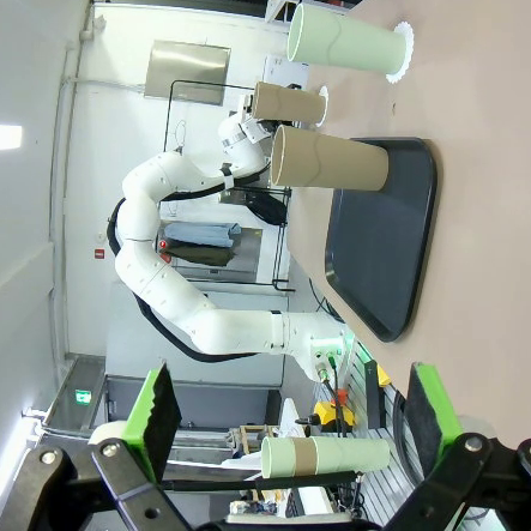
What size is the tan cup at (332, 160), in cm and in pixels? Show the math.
Actual span ≈ 16.7 cm
Edges: (272, 154), (387, 167)
Span in the image = √((387 − 272)² + (167 − 154)²) = 116 px
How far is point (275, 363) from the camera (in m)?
4.73
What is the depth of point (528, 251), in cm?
32.4
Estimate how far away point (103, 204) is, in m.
4.08
